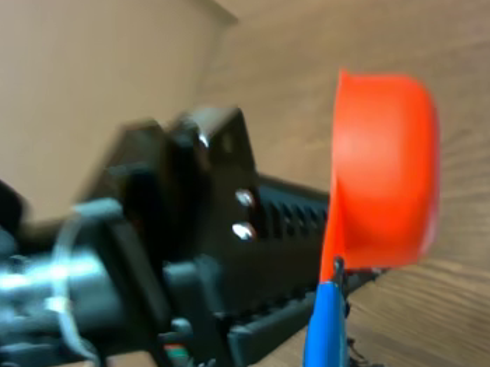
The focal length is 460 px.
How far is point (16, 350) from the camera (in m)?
0.157
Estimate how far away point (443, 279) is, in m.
0.364
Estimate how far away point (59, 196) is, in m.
0.786
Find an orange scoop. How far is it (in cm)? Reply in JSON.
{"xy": [384, 189], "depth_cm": 12.3}
